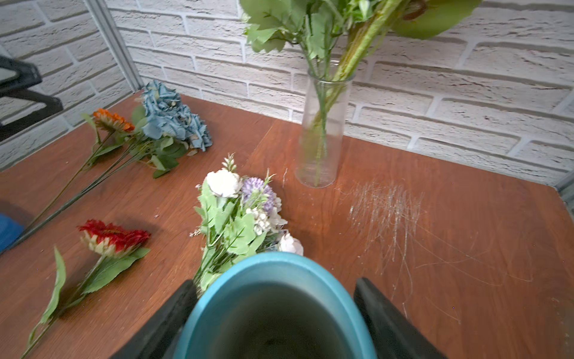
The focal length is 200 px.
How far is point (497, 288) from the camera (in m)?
0.284
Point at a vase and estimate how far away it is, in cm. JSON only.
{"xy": [327, 94], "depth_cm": 28.4}
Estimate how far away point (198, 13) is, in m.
0.503
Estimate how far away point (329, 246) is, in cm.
33.1
